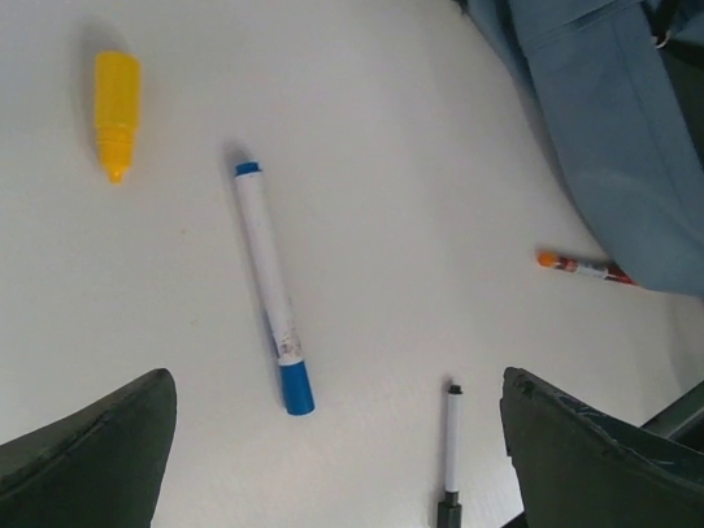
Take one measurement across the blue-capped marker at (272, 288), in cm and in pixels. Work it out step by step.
Real size ≈ 14.6 cm
Opposite edges: (243, 161), (301, 415)
Size in the image = √((301 - 243)² + (415 - 161)²) = 261 px
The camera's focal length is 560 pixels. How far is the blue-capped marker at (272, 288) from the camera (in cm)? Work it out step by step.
Distance = focal length × real size / size in the image = 560 × 14.6 / 261 = 31.3 cm
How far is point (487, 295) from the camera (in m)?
0.38
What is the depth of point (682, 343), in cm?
46.1
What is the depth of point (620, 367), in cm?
43.5
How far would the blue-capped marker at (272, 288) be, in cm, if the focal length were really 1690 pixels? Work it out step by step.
Distance = focal length × real size / size in the image = 1690 × 14.6 / 261 = 94.5 cm
